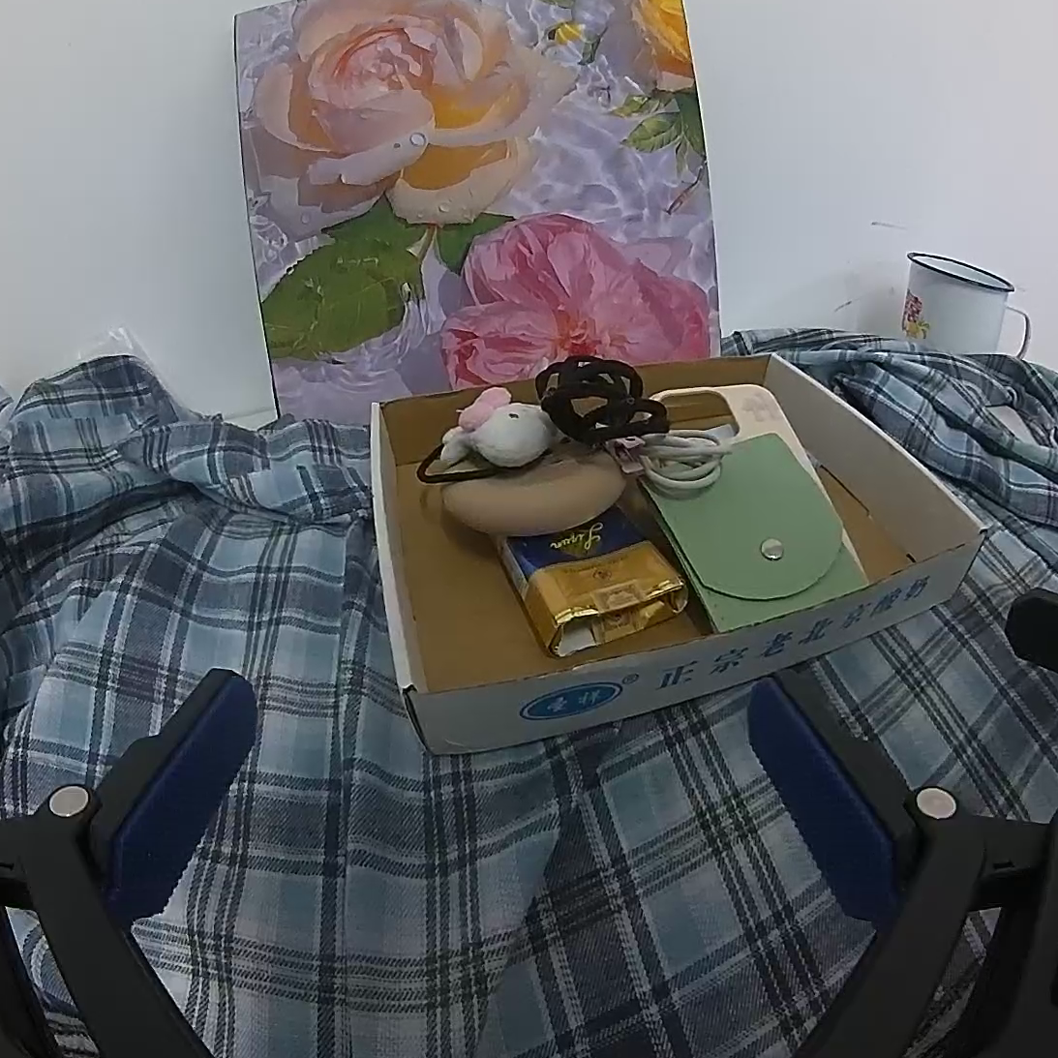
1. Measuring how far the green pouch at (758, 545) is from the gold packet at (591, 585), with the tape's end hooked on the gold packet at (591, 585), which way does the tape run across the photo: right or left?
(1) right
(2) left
(1) right
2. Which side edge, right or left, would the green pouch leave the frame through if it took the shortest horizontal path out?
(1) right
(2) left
(1) right
